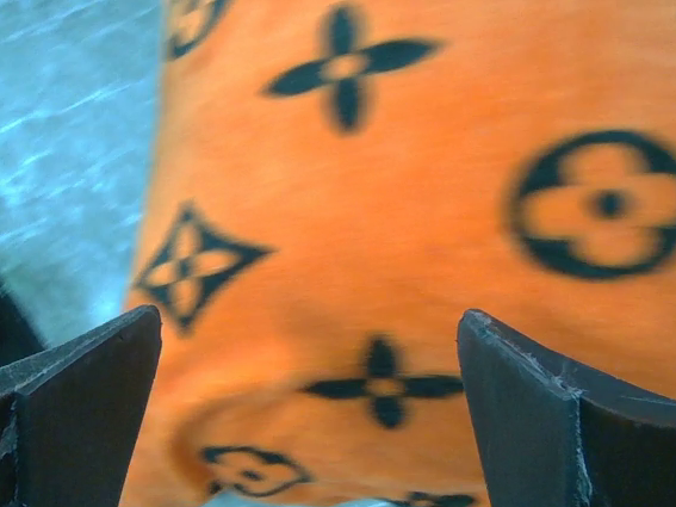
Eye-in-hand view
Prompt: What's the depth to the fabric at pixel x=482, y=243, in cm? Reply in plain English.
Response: The depth of the fabric at pixel x=482, y=243 is 18.1 cm.

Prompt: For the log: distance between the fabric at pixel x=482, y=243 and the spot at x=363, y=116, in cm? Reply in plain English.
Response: distance from the fabric at pixel x=482, y=243 to the spot at x=363, y=116 is roughly 6.4 cm

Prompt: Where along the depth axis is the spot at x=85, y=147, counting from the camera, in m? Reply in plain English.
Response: The z-distance from the camera to the spot at x=85, y=147 is 0.472 m.

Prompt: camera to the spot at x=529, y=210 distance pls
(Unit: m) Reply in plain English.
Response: From the lens, the spot at x=529, y=210 is about 0.179 m away.

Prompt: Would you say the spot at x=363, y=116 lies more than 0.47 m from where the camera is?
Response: no

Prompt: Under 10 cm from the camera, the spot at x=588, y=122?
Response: no

